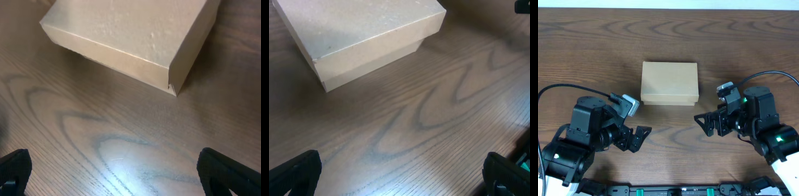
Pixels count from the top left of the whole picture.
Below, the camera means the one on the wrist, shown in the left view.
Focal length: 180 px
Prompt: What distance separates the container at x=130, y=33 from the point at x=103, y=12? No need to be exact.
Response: 5 cm

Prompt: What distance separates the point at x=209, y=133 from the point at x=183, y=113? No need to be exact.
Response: 4 cm

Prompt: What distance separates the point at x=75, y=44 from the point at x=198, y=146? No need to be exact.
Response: 22 cm

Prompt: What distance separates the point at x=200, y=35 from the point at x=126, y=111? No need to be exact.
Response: 15 cm

